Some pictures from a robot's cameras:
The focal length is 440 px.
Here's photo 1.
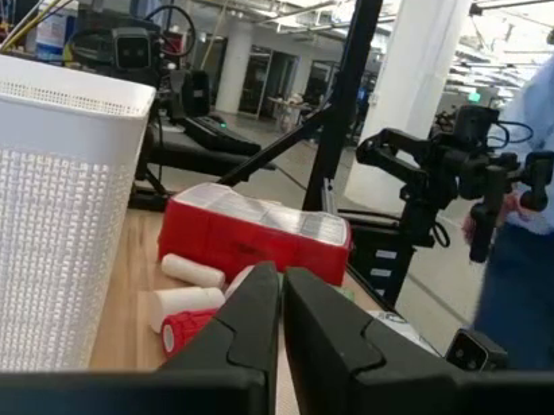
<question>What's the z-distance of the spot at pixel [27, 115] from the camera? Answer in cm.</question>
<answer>approx. 16.7cm</answer>
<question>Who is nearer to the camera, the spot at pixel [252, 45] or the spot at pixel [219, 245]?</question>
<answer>the spot at pixel [219, 245]</answer>
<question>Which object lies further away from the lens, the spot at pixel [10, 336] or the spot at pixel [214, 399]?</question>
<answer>the spot at pixel [10, 336]</answer>
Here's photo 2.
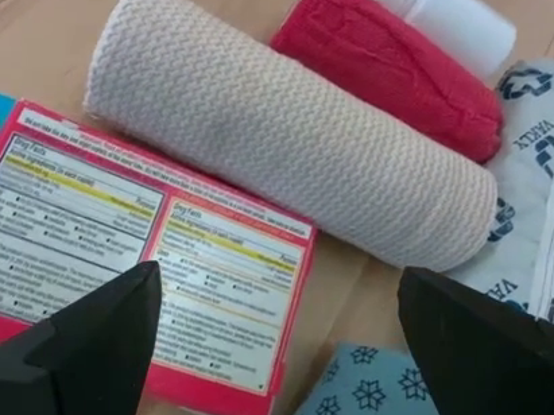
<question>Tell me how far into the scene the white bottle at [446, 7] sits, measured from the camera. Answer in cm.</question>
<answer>approx. 21.4cm</answer>
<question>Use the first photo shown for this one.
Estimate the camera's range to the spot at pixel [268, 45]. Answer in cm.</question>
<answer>approx. 422.6cm</answer>
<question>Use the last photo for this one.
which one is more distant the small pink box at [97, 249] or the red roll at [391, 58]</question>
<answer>the red roll</answer>
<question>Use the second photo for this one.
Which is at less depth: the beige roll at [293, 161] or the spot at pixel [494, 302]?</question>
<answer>the spot at pixel [494, 302]</answer>
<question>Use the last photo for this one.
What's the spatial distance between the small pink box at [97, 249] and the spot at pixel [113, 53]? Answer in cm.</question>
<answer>approx. 6.3cm</answer>
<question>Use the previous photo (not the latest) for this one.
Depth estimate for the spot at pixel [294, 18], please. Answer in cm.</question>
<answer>approx. 426.7cm</answer>
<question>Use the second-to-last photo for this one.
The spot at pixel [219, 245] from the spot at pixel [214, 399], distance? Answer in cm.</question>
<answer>approx. 43.2cm</answer>
